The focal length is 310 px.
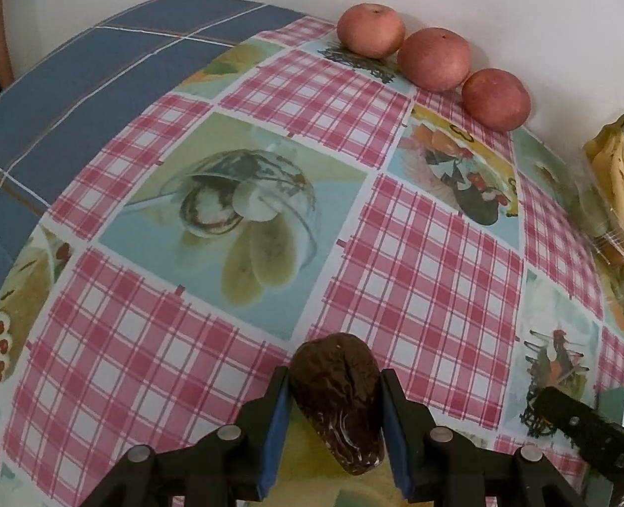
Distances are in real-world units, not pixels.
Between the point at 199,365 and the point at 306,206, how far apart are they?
9.8 centimetres

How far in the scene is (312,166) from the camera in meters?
0.18

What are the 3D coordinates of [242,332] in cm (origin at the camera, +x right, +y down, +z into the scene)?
(-3.1, 3.4, 12.9)

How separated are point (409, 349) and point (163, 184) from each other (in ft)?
0.52

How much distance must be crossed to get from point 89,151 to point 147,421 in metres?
0.17

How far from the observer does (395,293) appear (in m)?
0.15

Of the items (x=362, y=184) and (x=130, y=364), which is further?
(x=362, y=184)

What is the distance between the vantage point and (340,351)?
0.346 ft

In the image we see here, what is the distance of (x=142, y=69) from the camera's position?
21.0 centimetres

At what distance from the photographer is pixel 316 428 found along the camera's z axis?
3.91 inches

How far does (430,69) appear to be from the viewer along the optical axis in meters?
0.25

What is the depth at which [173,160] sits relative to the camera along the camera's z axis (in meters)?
0.17

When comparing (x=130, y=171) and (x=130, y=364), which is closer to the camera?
(x=130, y=364)

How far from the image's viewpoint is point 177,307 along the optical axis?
128 millimetres

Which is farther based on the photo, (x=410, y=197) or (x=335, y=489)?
(x=410, y=197)

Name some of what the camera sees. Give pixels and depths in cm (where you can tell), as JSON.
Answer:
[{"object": "blue cloth", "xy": [77, 94]}, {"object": "dark brown wrinkled avocado", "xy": [339, 393], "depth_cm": 9.6}]

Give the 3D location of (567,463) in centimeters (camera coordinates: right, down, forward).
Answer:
(18.6, 14.5, 12.2)

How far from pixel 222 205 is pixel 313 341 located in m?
0.09
